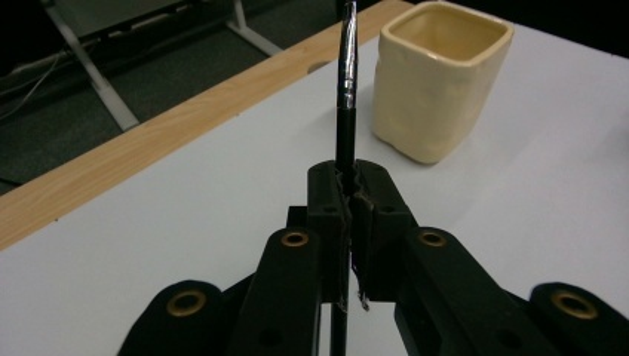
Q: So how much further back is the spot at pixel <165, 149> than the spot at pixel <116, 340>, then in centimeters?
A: 14.6 centimetres
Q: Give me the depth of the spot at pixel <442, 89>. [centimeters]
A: 23.8 centimetres
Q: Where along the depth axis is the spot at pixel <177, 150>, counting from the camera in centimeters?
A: 33.8 centimetres
